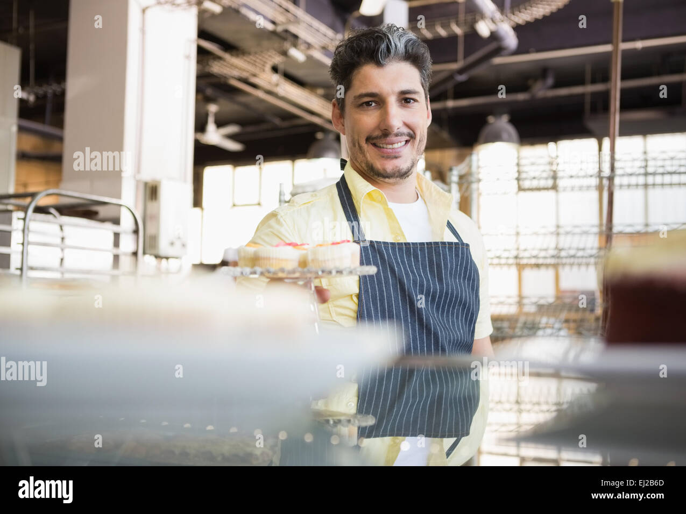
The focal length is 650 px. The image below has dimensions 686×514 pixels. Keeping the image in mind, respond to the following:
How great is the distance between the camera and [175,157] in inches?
203

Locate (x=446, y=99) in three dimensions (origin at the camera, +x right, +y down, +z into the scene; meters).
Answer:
(1.51, -2.30, 9.50)

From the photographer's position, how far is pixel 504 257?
2.30m

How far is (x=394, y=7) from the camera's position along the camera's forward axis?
3.97m

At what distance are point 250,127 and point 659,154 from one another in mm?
8801

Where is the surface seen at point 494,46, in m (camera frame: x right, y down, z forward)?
(1.25, -1.75, 5.39)

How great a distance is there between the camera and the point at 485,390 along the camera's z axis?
607 millimetres

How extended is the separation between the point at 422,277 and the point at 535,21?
7.10 meters

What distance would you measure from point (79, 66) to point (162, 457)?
5265 mm

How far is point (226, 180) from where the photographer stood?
483 inches

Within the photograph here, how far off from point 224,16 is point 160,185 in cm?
231

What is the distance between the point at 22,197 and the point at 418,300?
8.40ft

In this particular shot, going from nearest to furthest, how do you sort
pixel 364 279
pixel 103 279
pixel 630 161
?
pixel 364 279 < pixel 630 161 < pixel 103 279

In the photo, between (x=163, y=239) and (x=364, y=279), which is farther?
(x=163, y=239)

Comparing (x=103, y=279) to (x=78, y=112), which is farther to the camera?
(x=78, y=112)

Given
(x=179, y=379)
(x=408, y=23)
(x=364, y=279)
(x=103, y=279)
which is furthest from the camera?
(x=408, y=23)

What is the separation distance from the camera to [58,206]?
3281 millimetres

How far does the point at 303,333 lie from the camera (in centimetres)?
74

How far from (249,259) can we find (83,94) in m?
4.64

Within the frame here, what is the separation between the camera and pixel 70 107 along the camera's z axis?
16.4ft

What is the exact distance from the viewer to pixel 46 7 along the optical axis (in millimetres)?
6328

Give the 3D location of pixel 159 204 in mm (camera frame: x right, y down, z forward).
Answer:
(-1324, -378, 4684)

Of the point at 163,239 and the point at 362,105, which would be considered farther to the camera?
the point at 163,239
